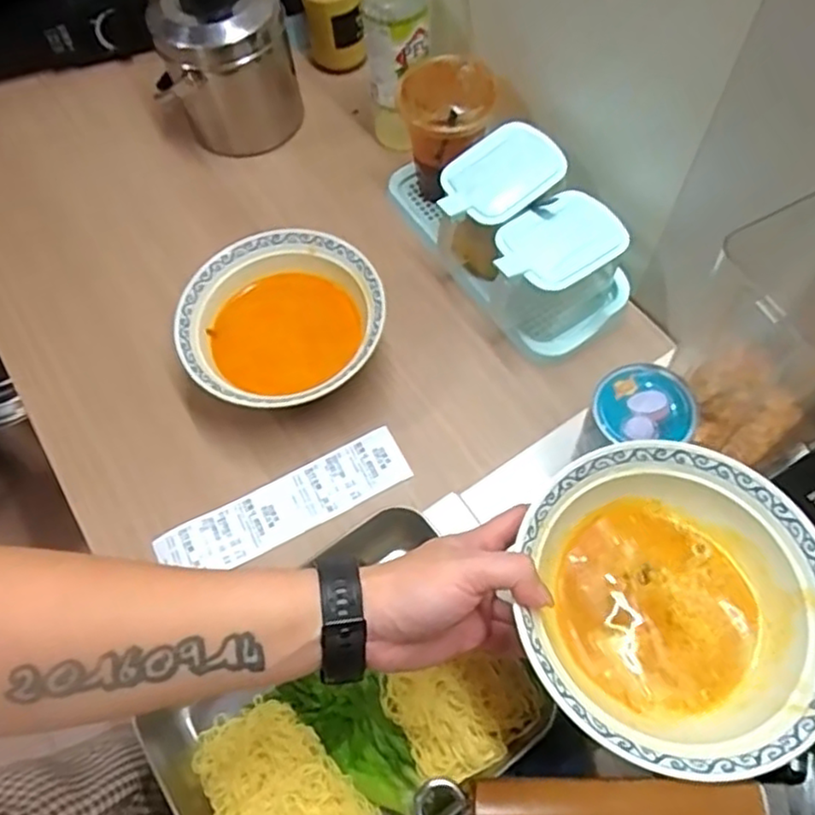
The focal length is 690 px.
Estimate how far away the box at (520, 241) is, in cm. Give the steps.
Endpoints: (406, 165), (566, 355)
Physical span: about 24.3 cm
Apparent span = sqrt((566 - 406)^2 + (355 - 165)^2) = 248 px
Distance from the camera = focal length * physical span / apparent span = 690 * 24.3 / 248 = 67.6 cm
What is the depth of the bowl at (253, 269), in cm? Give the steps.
Endpoints: (173, 316), (386, 316)
Physical span: about 20.0 cm
Apparent span = 386 - 173 = 213 px
Distance from the camera = focal length * physical span / apparent span = 690 * 20.0 / 213 = 64.8 cm
